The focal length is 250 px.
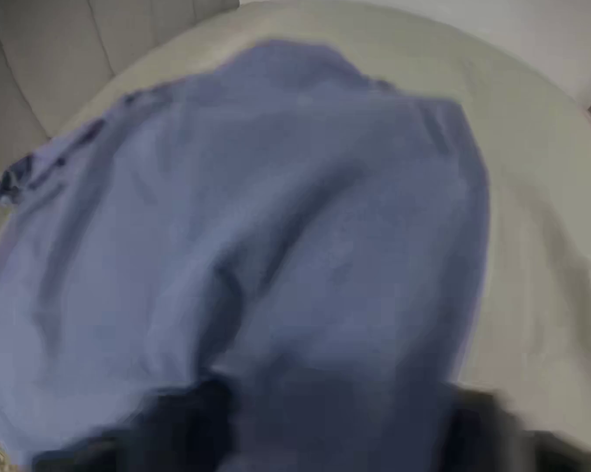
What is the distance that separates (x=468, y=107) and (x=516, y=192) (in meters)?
0.107

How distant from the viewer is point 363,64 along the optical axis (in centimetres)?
22.1

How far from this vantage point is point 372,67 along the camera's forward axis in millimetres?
218

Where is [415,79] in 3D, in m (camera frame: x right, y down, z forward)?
(0.117, -0.170, 0.208)

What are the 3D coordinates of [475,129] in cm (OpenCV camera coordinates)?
(16.5, -11.0, 18.2)

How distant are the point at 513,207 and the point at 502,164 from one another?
44 mm

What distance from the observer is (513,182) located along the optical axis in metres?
0.143

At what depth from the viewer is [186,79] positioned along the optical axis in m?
0.244

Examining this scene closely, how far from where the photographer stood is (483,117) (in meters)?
0.182

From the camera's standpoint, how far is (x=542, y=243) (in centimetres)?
11.3

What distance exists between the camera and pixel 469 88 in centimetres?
21.5

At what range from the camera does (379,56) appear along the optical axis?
234 mm

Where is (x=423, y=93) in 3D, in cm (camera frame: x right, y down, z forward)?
(12.3, -15.2, 20.7)

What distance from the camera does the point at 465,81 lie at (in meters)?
0.225
